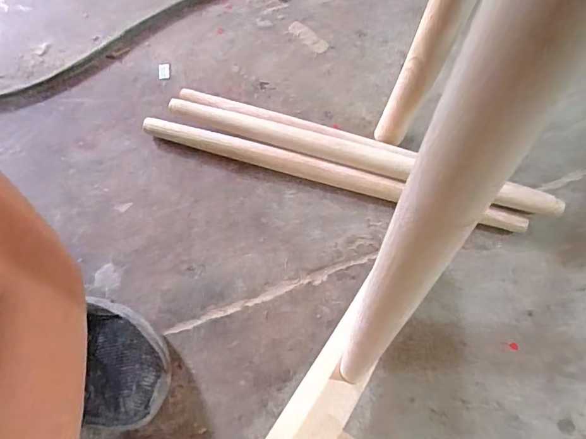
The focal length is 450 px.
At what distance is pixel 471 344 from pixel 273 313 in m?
0.192

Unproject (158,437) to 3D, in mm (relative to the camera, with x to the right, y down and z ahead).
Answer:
(-119, 193, 398)

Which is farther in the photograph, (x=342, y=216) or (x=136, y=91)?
(x=136, y=91)

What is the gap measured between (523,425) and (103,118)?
1.789 ft

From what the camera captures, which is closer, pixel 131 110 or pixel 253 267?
pixel 253 267

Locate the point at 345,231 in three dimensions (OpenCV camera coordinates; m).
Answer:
(0.055, 0.012, 0.473)

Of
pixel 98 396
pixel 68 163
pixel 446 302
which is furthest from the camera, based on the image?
pixel 68 163

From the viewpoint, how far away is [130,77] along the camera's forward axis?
561 millimetres

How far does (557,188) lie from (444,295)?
0.182m

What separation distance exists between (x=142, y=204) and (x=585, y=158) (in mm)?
499

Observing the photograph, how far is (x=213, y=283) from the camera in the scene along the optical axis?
0.454 metres

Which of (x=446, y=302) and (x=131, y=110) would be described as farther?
(x=131, y=110)

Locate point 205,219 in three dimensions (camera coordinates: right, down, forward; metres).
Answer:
(-0.094, 0.000, 0.481)

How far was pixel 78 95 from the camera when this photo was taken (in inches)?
21.55

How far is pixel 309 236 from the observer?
18.66 inches

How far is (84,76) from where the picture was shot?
56.2cm

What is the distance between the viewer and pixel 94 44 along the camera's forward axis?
57.6cm

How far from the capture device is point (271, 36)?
584 millimetres

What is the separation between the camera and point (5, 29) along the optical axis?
0.603 meters

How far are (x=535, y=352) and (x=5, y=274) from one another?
43.6 cm

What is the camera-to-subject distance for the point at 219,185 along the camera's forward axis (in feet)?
1.631

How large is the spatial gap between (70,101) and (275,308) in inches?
14.03

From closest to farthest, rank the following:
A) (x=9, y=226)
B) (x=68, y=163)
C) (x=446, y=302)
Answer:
1. (x=9, y=226)
2. (x=446, y=302)
3. (x=68, y=163)
